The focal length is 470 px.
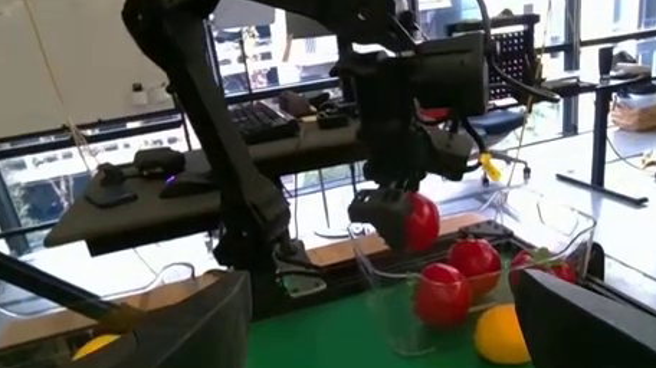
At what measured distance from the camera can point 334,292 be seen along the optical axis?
0.618 meters

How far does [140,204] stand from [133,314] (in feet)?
1.422

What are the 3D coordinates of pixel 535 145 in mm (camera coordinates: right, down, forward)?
(1967, -359, 4298)

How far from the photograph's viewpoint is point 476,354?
18.36 inches

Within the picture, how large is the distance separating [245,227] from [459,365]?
285 mm

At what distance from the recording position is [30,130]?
9.336ft

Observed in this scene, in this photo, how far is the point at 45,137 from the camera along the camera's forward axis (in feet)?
9.701

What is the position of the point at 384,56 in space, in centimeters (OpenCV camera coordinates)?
(5.6, -12.2, 45.2)

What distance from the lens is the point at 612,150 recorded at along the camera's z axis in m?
3.891

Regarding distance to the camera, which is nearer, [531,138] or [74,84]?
[74,84]

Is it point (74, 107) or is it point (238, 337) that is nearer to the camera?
point (238, 337)

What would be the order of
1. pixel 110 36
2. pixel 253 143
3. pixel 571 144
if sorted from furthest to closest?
1. pixel 571 144
2. pixel 110 36
3. pixel 253 143

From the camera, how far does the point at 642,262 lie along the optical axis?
7.229 ft

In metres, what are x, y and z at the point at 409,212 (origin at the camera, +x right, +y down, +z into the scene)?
(0.080, 0.028, 0.448)

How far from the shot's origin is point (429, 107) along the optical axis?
17.58 inches

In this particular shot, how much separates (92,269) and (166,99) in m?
2.303

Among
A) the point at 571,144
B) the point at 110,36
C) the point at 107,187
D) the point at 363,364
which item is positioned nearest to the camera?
the point at 363,364

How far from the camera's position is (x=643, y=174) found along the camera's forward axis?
3.299m

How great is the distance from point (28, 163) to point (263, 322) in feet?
9.888

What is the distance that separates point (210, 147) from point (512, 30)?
2.148 m

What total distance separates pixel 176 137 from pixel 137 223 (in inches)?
91.21

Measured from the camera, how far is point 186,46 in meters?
0.523

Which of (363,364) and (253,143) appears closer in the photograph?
(363,364)
